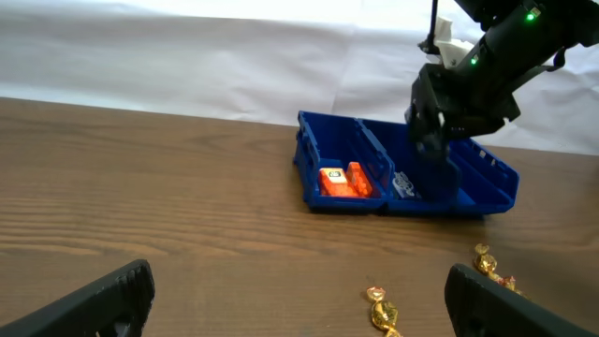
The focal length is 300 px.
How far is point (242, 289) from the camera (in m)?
0.286
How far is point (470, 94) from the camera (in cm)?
31.0
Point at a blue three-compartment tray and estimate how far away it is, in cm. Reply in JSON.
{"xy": [445, 183], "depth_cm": 41.7}
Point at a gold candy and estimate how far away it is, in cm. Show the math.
Position in the image: (384, 313)
Opposite edges: (371, 314), (396, 309)
Span in pixels = sqrt((396 - 371)^2 + (314 - 309)^2) = 25 px
Real span ≈ 2.4 cm
Depth = focal length * real span / span in pixels = 300 * 2.4 / 25 = 28.8 cm
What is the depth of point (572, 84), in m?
0.668
